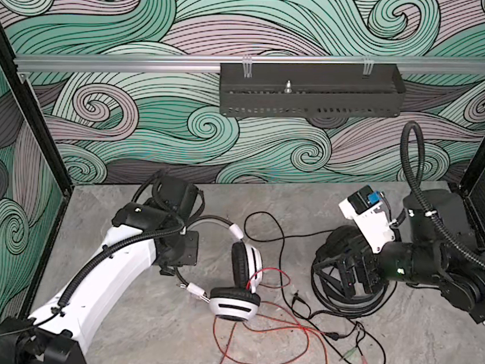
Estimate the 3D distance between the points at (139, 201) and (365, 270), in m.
0.791
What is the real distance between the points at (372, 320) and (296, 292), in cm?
18.4
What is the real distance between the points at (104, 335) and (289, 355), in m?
0.412
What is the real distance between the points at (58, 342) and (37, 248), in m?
0.784
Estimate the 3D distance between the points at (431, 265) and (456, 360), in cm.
48.6
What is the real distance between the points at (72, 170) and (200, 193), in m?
0.695
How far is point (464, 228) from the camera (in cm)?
51.9
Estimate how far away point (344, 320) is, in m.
0.968
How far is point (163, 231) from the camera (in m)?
0.603
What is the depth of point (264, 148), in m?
1.200
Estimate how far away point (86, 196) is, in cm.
122.7
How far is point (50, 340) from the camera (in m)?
0.461
